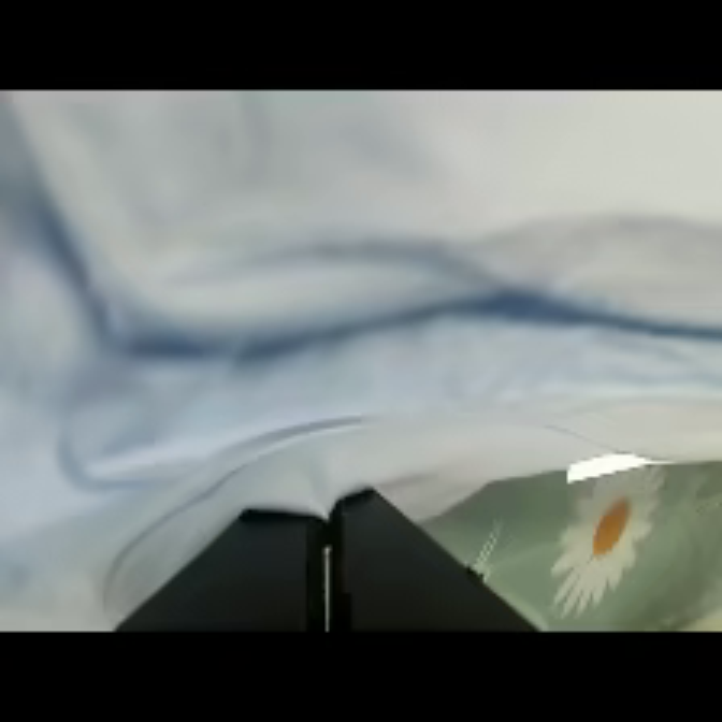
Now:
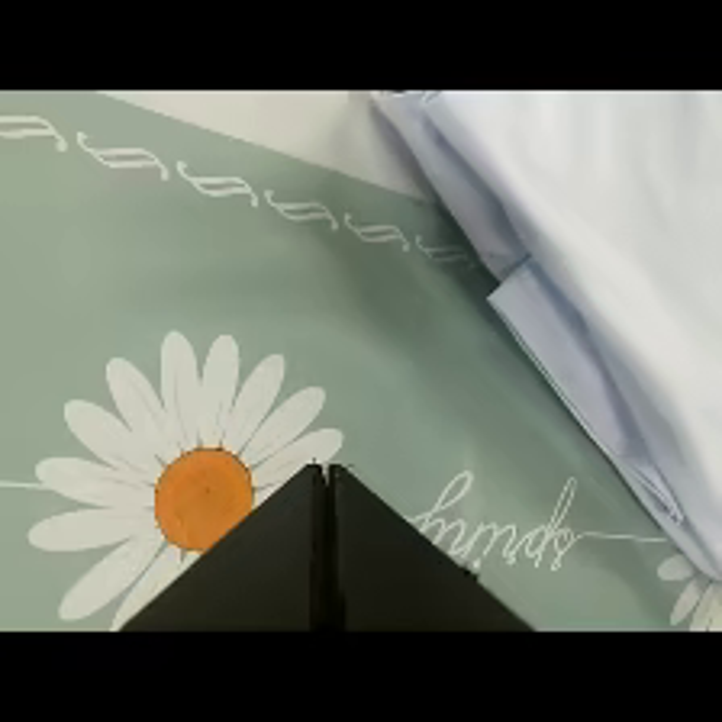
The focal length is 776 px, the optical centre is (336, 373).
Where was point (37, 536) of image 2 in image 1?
out of view
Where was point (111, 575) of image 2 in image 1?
out of view
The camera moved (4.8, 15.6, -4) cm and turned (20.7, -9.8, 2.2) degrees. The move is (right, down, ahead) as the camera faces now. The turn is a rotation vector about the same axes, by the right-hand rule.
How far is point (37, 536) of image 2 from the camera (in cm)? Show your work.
Same point in image 1: out of view, so can't triangulate
Depth by eye ≈ 25.2 cm
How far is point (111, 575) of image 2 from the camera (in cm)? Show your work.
Same point in image 1: out of view, so can't triangulate
Depth by eye ≈ 26.4 cm
